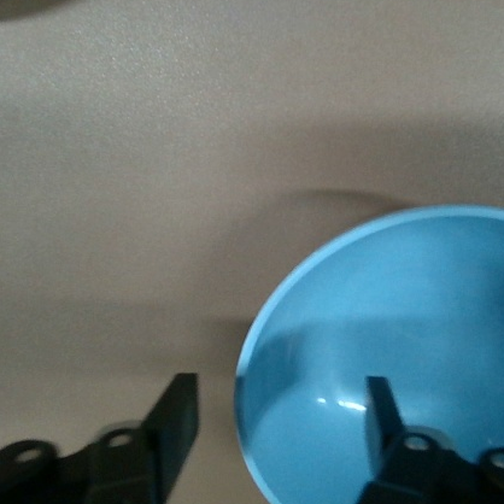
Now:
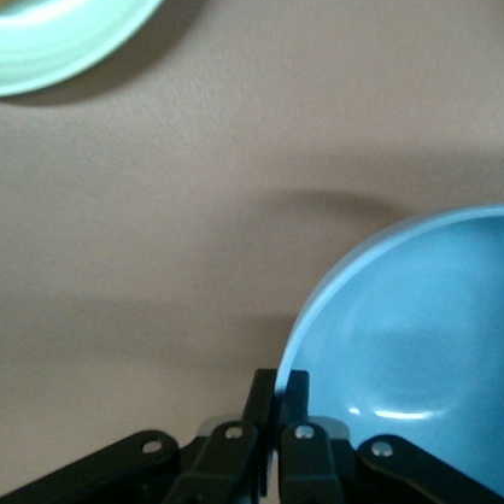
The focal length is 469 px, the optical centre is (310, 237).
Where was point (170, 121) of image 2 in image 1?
[139, 39]
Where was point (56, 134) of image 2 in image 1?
[2, 57]
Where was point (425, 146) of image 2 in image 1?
[446, 67]
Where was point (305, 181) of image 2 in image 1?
[303, 112]
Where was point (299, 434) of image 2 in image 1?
on the gripper
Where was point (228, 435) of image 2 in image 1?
on the gripper
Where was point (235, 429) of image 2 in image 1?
on the gripper
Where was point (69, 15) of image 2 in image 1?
out of view
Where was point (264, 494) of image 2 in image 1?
on the gripper
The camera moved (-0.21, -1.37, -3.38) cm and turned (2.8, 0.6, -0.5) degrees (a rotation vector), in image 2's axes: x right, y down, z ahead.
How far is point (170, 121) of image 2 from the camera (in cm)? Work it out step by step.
Same point in image 1: (139, 39)
Lens distortion: small
With the camera's turn undone = (139, 39) rotated by (-2.8, -0.6, 0.5) degrees = (138, 63)
Shift in y = 63 - 121 = -58 px
Pixels from centre = 63 - 237 = -174 px
Depth = (focal length · move down - pixels from centre · move ahead) / shift = (469 · (-1.37) - (-174) · (-3.38)) / (-58) = (-642.53 - 588.12) / (-58) = -1230.65 / (-58) = 21.2 cm
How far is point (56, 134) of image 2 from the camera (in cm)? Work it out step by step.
Same point in image 1: (2, 57)
Lens distortion: small
With the camera's turn undone = (2, 57) rotated by (-2.8, -0.6, 0.5) degrees = (2, 79)
Shift in y = 79 - 134 = -55 px
Pixels from centre = 79 - 237 = -158 px
Depth = (focal length · move down - pixels from centre · move ahead) / shift = (469 · (-1.37) - (-158) · (-3.38)) / (-55) = (-642.53 - 534.04) / (-55) = -1176.57 / (-55) = 21.4 cm
